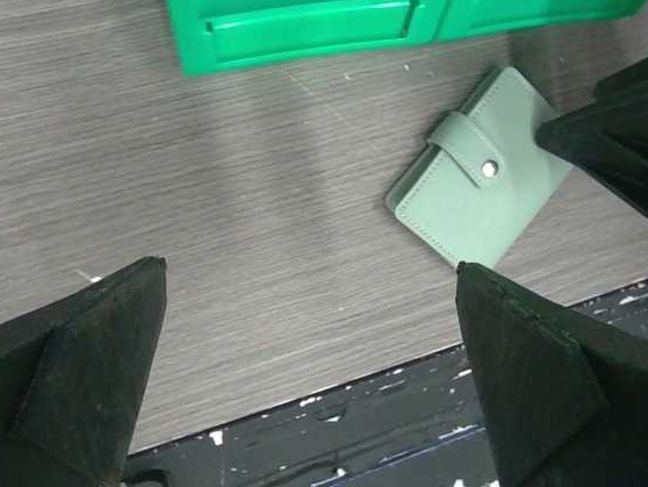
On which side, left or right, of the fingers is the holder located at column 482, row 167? right
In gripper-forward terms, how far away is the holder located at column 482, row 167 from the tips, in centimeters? 11.1cm
